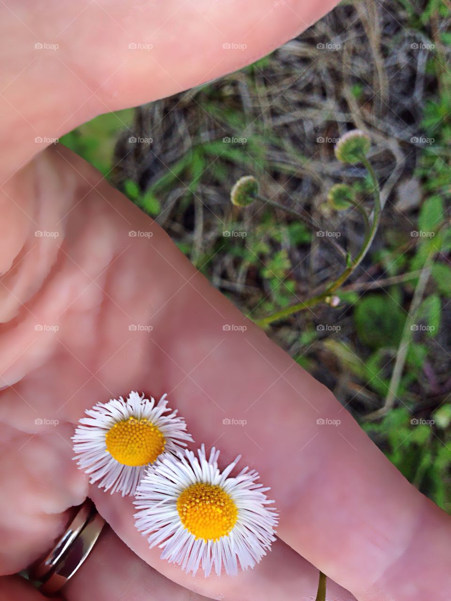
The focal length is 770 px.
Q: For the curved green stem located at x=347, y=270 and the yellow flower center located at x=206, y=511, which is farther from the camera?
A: The curved green stem.
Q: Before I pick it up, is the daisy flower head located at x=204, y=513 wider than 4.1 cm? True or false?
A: False.
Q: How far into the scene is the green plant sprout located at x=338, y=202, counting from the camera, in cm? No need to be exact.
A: 14 cm.
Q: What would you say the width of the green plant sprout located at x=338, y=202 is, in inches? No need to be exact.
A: 1 in.
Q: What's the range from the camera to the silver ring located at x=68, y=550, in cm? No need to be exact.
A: 13 cm.
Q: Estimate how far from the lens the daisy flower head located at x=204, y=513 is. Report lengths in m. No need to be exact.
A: 0.11 m.
